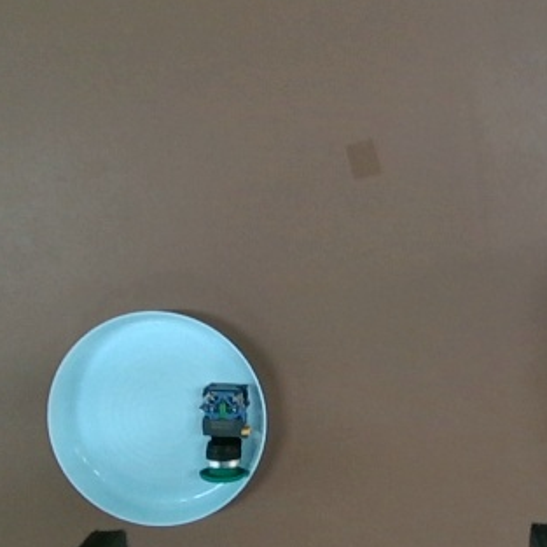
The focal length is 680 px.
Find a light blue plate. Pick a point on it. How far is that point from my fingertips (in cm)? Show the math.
Where the fingertips would meet: pixel (333, 538), depth ≈ 16.4 cm
Light blue plate: pixel (128, 439), depth ≈ 58.5 cm
Forward = object depth − fingertip depth = 58.5 − 16.4 = 42.1 cm
Right of the fingertips ≈ -20.4 cm
Down from the fingertips ≈ 7.4 cm
Total distance = √(forward² + right² + down²) = √(42.1² + (-20.4)² + 7.4²) = 47.4 cm
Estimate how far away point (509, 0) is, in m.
0.555
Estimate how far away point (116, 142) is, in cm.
56.7
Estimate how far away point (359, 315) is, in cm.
57.7
